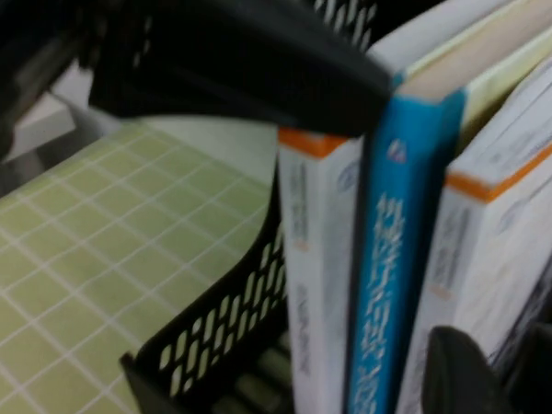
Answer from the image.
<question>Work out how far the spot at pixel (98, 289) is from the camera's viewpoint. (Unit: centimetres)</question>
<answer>51.7</answer>
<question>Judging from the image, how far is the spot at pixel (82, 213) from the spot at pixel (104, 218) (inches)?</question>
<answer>1.1</answer>
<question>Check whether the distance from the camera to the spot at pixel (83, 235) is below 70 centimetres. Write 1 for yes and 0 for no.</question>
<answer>1</answer>
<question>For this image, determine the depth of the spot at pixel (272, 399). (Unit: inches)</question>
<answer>16.8</answer>
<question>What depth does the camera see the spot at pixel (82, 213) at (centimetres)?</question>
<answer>59.8</answer>
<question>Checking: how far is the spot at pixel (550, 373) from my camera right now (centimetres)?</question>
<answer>10.6</answer>
